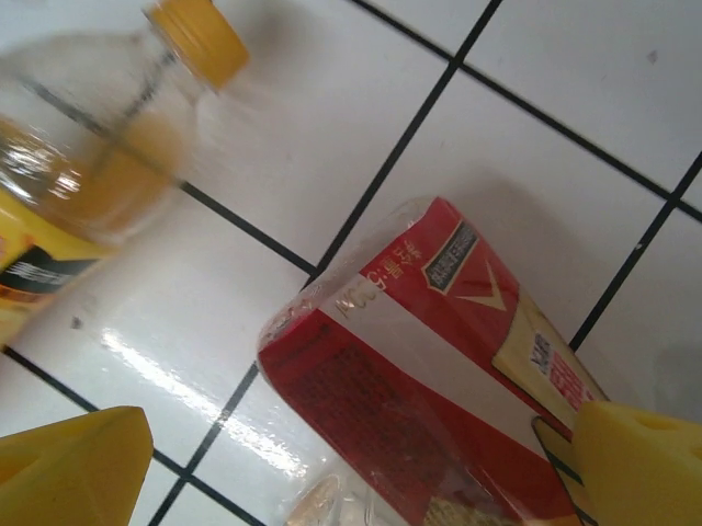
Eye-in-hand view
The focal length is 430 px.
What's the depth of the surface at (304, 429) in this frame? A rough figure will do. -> 17 cm.
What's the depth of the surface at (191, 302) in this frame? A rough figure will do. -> 18 cm.
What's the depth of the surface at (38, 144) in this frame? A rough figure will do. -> 13 cm.
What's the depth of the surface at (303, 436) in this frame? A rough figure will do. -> 17 cm.
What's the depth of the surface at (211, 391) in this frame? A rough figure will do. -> 18 cm.
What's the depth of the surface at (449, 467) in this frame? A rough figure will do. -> 10 cm.
